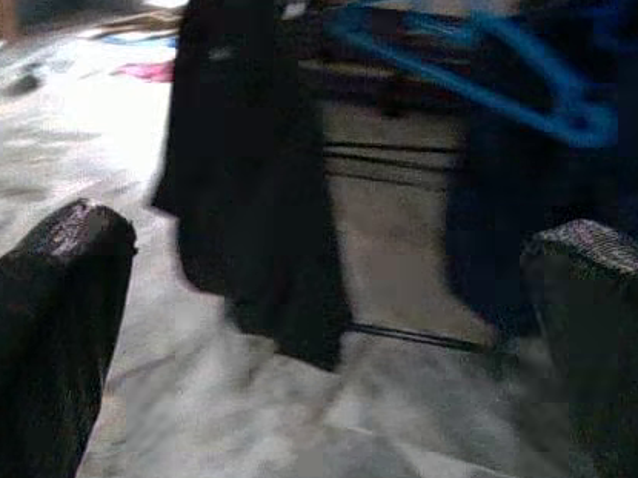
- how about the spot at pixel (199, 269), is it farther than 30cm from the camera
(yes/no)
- Yes
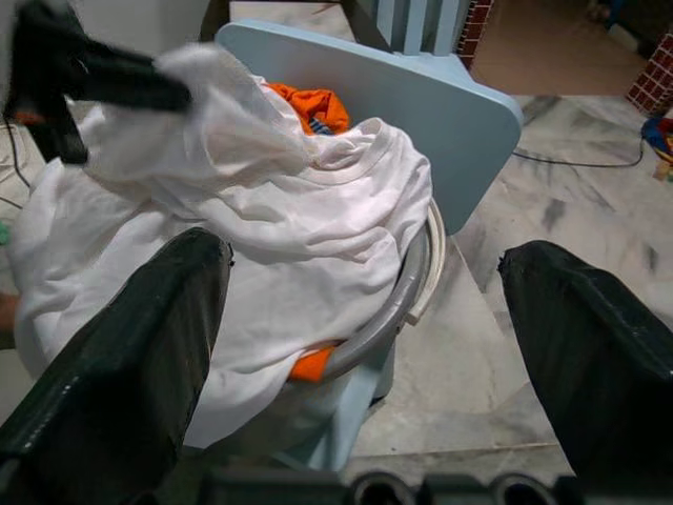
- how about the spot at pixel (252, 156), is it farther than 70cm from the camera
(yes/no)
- No
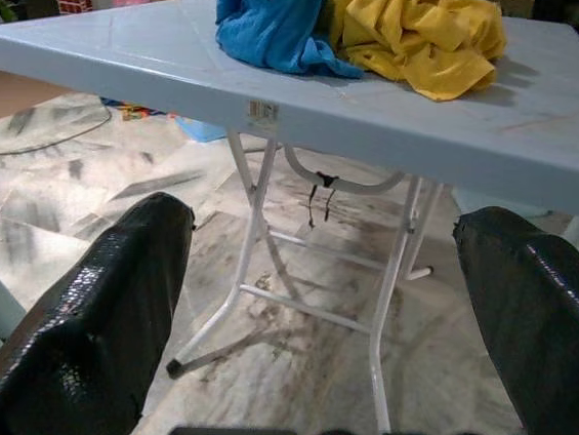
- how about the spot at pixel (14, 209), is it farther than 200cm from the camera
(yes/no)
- No
